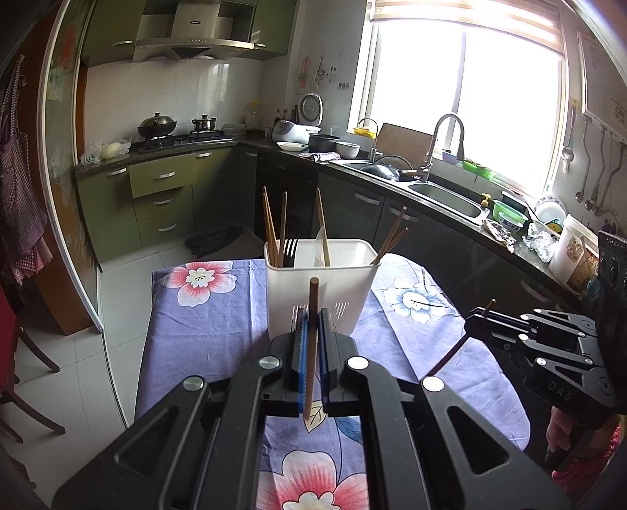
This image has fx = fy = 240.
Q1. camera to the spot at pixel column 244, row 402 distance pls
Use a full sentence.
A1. In this image, the depth of the spot at pixel column 244, row 402 is roughly 6.1 cm.

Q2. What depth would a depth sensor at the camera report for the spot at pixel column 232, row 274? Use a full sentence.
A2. From where the picture was taken, the spot at pixel column 232, row 274 is about 48.6 cm away.

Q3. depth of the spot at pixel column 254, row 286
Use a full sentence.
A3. From the lens, the spot at pixel column 254, row 286 is about 46.3 cm away.

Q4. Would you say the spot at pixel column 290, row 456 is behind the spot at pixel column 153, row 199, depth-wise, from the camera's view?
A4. No.

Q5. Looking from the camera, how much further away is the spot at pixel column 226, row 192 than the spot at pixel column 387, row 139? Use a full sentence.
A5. Relative to the spot at pixel column 387, row 139, the spot at pixel column 226, row 192 is further back by 43.9 cm.

